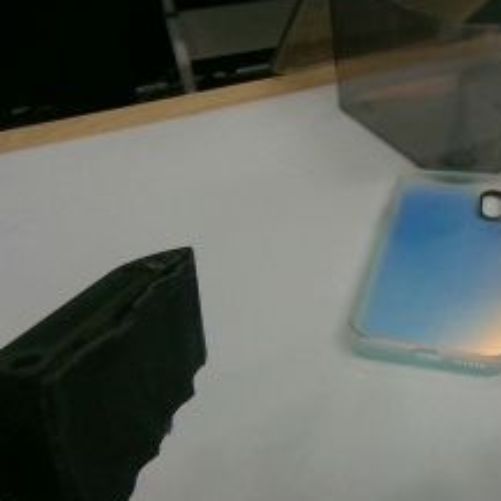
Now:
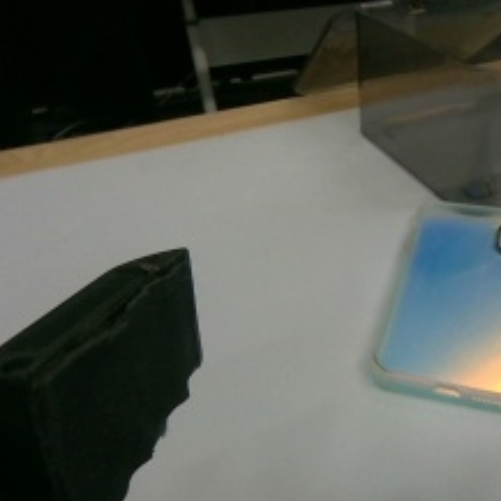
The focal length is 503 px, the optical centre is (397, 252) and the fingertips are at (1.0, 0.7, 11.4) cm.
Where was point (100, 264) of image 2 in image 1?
[67, 245]
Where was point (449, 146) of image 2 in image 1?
[427, 113]
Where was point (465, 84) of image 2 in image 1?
[444, 56]
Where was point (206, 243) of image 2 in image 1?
[180, 221]
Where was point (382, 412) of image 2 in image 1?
[360, 379]
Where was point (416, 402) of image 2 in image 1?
[397, 369]
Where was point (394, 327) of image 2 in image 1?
[373, 294]
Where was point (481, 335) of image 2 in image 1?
[464, 300]
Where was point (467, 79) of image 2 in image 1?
[447, 51]
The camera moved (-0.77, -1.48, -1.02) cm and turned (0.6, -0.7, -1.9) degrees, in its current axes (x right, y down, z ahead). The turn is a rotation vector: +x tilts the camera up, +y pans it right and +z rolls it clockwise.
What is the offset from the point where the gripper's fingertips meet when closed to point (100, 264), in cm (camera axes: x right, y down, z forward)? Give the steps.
Match in image 1: (67, 245)
Lens distortion: small
Corrected for the turn = (67, 245) rotated by (-0.6, 0.7, 1.9) degrees = (76, 240)
Parallax in x = 76 - 100 = -24 px
Pixels from centre = 76 - 397 = -321 px
Depth = (focal length * move right - pixels from centre * move ahead) / parallax = (503 * (-0.77) - (-321) * (-1.02)) / (-24) = (-387.31 - 327.42) / (-24) = -714.73 / (-24) = 29.8 cm
Right of the camera = (x - centre x) * depth / focal length = (100 - 397) * 29.8 / 503 = -17.6 cm
Down from the camera = (y - centre y) * depth / focal length = (264 - 252) * 29.8 / 503 = 0.7 cm
Offset = (right, down, depth) - fingertips = (-17.6, 0.7, 29.8) - (1.0, 0.7, 11.4) = (-18.6, 0.0, 18.4) cm
Between the fingers? no
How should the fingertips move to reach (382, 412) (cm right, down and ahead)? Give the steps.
Match in image 1: (360, 379)
Lens distortion: small
Corrected for the turn = (360, 379) rotated by (-0.6, 0.7, 1.9) degrees = (362, 383)
Parallax in y = 383 - 412 = -29 px
Pixels from centre = 383 - 252 = 131 px
Depth = (focal length * move down - pixels from centre * move ahead) / parallax = (503 * (-1.48) - 131 * (-1.02)) / (-29) = (-744.44 - (-133.62)) / (-29) = -610.82 / (-29) = 21.1 cm
Right of the camera = (x - centre x) * depth / focal length = (382 - 397) * 21.1 / 503 = -0.6 cm
Down from the camera = (y - centre y) * depth / focal length = (412 - 252) * 21.1 / 503 = 6.7 cm
Offset = (right, down, depth) - fingertips = (-0.6, 6.7, 21.1) - (1.0, 0.7, 11.4) = (-1.6, 6.0, 9.7) cm
Between the fingers? no
